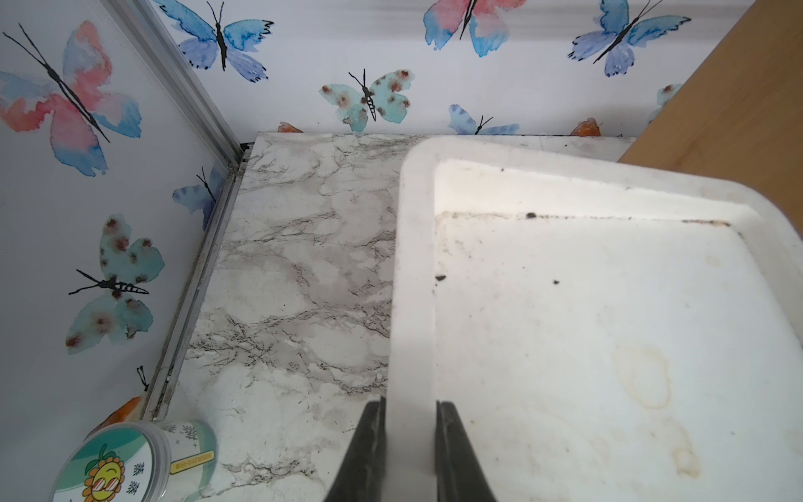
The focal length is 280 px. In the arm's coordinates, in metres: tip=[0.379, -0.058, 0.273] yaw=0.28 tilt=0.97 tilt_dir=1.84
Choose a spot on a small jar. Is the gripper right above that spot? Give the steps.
Small jar: pixel (140, 461)
Going straight down, the gripper lands at: (400, 415)
Gap right in the picture ≈ -0.217 m
Gap up in the picture ≈ -0.031 m
Picture right, in the arm's axes = (cos(yaw), sin(yaw)) = (cos(0.28), sin(0.28)) = (0.961, 0.276)
Picture up, in the arm's axes = (-sin(yaw), cos(yaw)) = (-0.276, 0.961)
Move = gap right * picture right + gap up * picture up = -0.217 * (0.961, 0.276) + (-0.031) * (-0.276, 0.961) = (-0.200, -0.090) m
Goal = tip + move = (0.379, -0.058) + (-0.200, -0.090) = (0.179, -0.148) m
Length of the move = sqrt((-0.200)^2 + (-0.090)^2) = 0.219 m
Lined up (within 0.02 m)? 0.219 >= 0.02, so no
